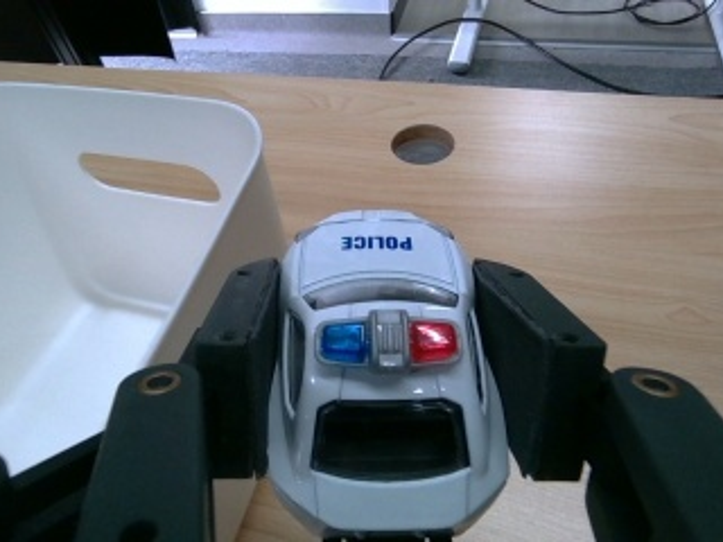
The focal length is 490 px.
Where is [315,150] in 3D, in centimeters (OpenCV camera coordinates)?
(-3.8, -9.9, 40.1)

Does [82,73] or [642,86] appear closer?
[82,73]

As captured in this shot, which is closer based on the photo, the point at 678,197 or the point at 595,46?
the point at 678,197

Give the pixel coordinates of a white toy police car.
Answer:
[376, 362]

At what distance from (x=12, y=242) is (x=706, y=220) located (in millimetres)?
421

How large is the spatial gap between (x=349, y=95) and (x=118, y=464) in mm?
432

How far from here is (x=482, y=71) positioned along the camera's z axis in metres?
1.539

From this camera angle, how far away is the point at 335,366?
6.6 centimetres

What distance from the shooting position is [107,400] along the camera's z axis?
0.891 feet

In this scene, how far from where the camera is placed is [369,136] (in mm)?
406

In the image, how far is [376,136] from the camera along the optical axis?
0.405 metres

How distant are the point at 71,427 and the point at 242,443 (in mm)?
248

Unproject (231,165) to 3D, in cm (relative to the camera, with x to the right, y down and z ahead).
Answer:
(-5.8, -4.7, 21.5)

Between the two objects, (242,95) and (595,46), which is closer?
(242,95)

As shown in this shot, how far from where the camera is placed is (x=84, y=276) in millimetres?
306

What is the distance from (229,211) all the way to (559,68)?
160.9 centimetres

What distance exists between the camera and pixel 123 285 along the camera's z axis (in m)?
0.309

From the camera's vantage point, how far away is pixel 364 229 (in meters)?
0.087
